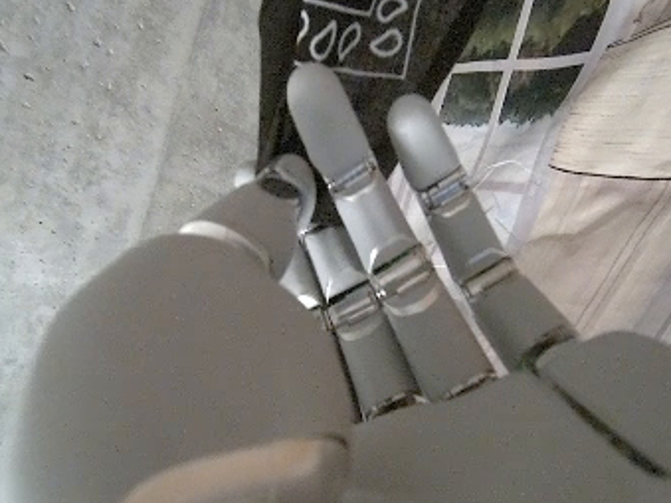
| distance between the surface at 422,383 and the surface at 626,157 | 326 millimetres |
| real distance the surface at 464,234 to the surface at 242,38 | 671 millimetres |
| measured depth of the surface at 173,62 | 660 millimetres |
| farther target (the surface at 464,234, the surface at 626,157) | The surface at 626,157 |
| the surface at 618,4 observed depth | 402 millimetres |
| the surface at 242,38 distance to camera | 702 millimetres |
| the surface at 618,4 → the surface at 371,246 length | 419 millimetres |
| depth of the surface at 422,383 | 105 millimetres |
